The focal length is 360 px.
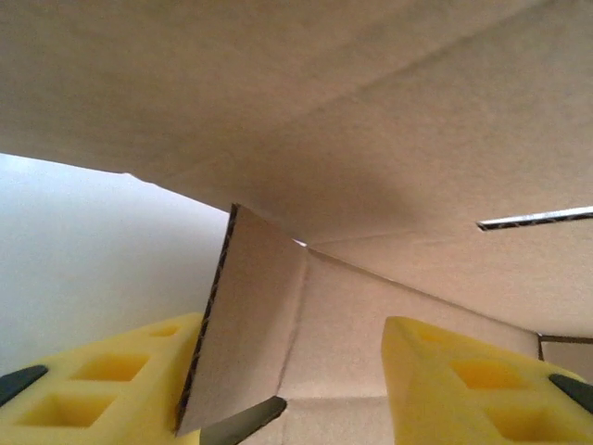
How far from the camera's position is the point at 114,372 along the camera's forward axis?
0.239ft

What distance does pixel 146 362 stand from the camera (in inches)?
2.69

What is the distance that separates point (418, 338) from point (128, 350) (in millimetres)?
60

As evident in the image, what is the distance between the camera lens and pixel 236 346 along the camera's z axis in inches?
3.36

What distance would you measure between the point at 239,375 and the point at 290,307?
27mm

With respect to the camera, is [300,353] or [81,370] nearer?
[81,370]

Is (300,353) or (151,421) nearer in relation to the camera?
(151,421)

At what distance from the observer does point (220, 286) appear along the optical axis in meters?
0.077

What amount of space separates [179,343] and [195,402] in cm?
1.2

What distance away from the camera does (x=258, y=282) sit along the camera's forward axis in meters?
0.091

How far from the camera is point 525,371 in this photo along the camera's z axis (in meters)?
0.065

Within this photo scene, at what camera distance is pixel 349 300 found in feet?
0.428

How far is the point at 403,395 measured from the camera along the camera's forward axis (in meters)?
0.079

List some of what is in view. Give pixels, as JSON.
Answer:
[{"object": "cardboard", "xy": [417, 139]}]

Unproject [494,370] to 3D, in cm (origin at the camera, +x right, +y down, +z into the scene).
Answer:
(3.8, 2.9, 6.9)

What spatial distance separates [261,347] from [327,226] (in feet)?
0.120

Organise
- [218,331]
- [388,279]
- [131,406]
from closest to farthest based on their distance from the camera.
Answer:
[131,406]
[218,331]
[388,279]

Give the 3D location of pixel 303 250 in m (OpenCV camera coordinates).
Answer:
(0.003, 0.009, 0.113)
